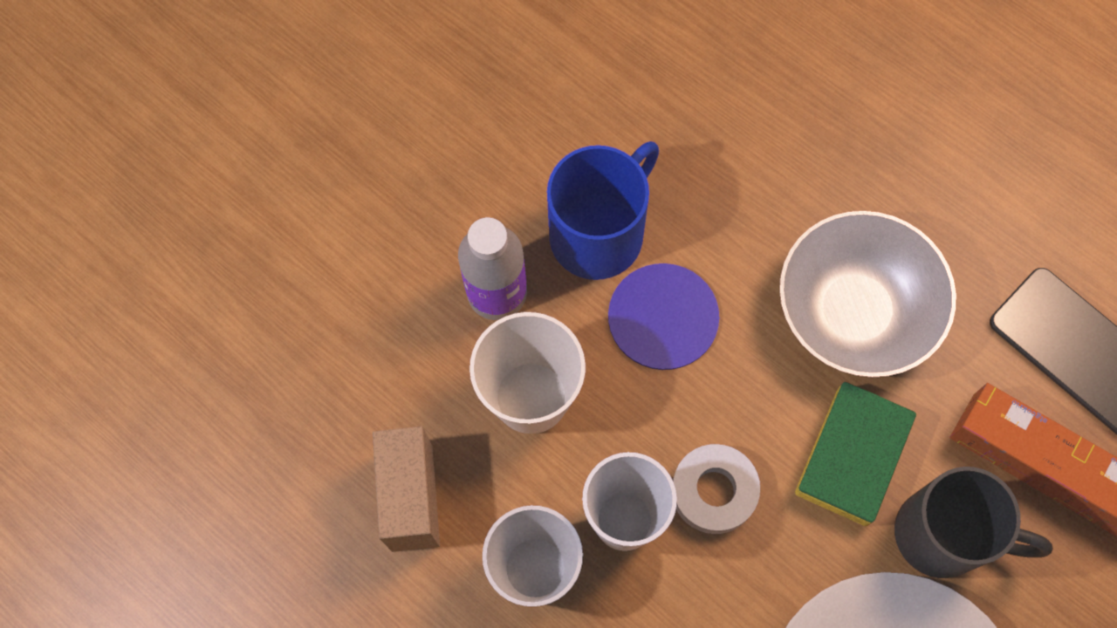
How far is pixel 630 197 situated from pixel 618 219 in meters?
0.027

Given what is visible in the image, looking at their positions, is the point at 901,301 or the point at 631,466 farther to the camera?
the point at 901,301

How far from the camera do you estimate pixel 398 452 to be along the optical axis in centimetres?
100.8

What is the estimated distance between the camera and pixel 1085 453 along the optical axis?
1036 mm

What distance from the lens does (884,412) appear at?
1.063 m

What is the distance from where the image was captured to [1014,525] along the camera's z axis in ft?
3.198

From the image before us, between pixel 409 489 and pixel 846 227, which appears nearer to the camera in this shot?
pixel 409 489

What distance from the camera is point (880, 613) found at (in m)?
1.030

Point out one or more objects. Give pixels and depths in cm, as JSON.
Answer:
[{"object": "cup", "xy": [532, 556], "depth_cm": 105.2}, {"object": "box", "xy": [406, 489], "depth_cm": 99.9}]

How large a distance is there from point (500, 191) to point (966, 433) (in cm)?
44.3

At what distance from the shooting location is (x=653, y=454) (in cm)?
108.1

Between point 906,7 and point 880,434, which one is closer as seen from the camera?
point 880,434

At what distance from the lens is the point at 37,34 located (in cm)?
120.9

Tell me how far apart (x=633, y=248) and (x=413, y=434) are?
0.802 feet

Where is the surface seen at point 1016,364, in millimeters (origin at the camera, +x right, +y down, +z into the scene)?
(386, 42, 1101)

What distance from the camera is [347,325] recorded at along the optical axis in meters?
1.118

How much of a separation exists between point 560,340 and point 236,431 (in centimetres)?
28.7

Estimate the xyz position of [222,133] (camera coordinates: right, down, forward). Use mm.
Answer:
(-302, -162, 1176)
